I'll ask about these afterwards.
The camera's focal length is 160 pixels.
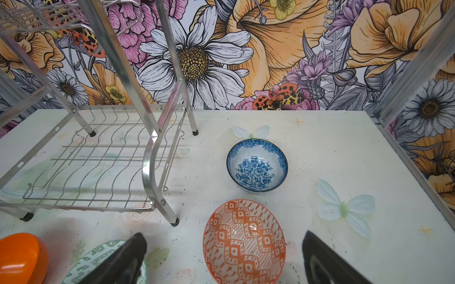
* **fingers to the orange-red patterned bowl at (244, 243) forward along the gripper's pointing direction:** 4.4in
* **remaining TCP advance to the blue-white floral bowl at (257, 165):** 9.6in
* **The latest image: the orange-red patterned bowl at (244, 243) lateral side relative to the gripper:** right
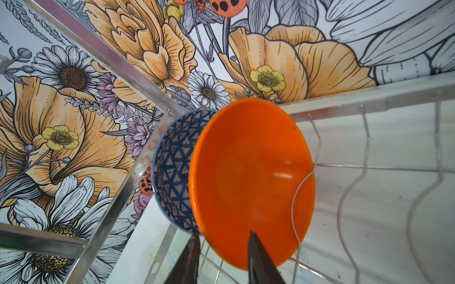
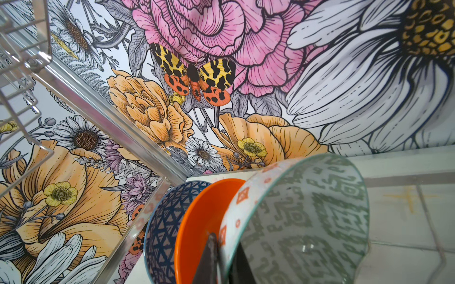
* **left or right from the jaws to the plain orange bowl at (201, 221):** left
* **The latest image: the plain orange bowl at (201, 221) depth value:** 5.3in
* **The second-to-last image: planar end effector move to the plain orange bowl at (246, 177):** right: 0.8in and up: 0.4in
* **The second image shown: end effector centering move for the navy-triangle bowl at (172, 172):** left: 1.7in and up: 0.4in
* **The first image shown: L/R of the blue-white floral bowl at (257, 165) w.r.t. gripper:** right
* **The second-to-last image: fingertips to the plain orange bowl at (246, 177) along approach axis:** 1.8in
